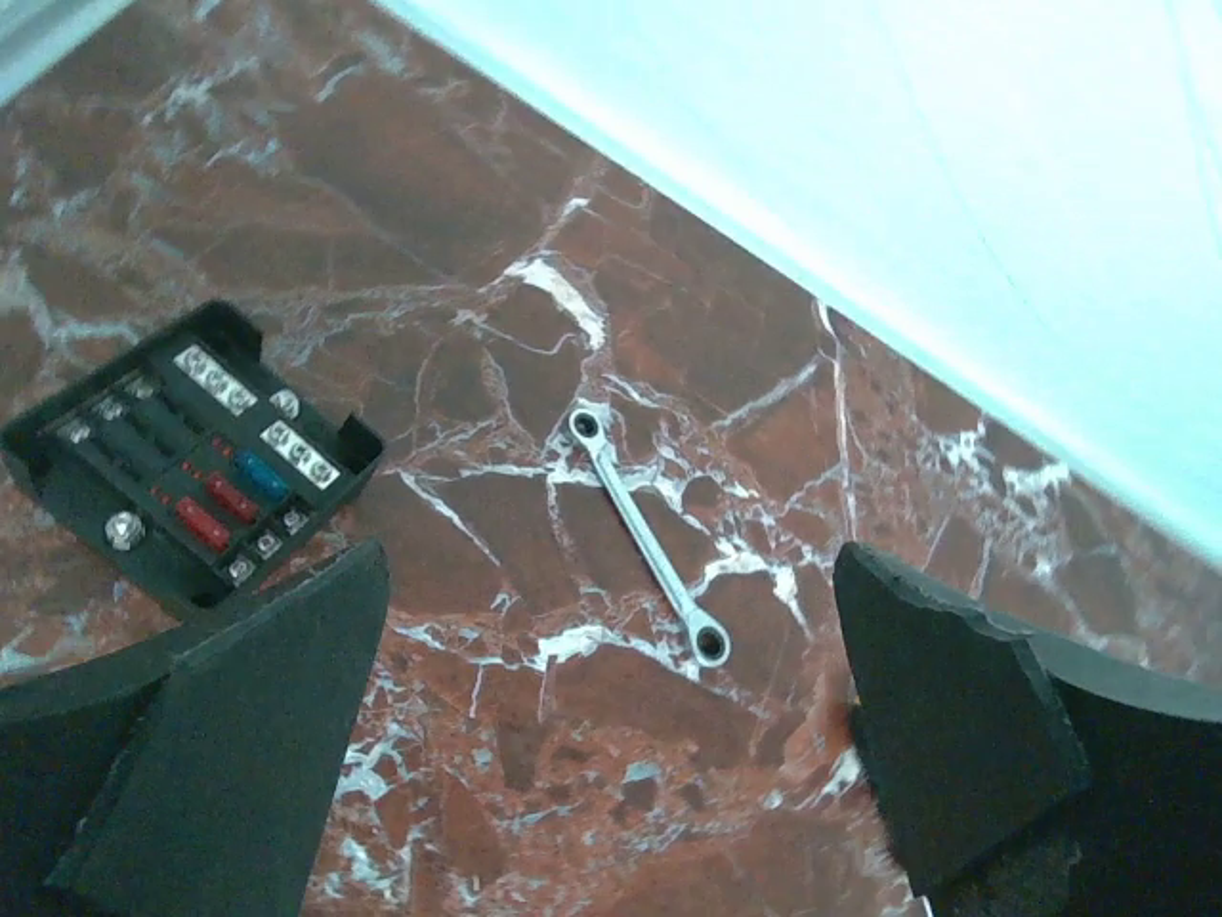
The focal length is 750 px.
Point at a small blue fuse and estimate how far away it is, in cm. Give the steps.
Position in the image: (260, 476)
Edge pixels: (237, 452), (283, 498)
Apparent size = sqrt((283 - 237)**2 + (498 - 452)**2) = 65 px
True size ~ 2.2 cm
Distance = focal length * true size / apparent size = 750 * 2.2 / 65 = 25.4 cm
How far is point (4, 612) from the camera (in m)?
0.23
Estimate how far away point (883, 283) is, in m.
0.53
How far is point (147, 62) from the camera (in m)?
0.33
